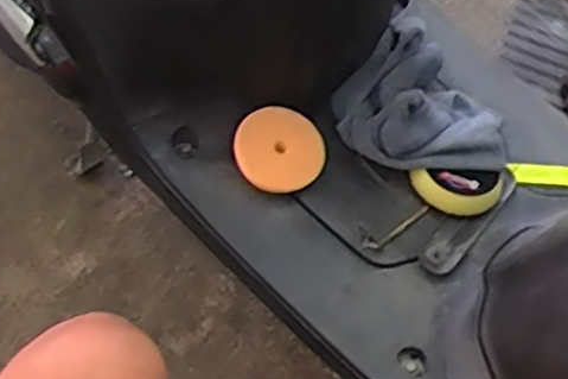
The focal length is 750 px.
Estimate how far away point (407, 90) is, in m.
0.75
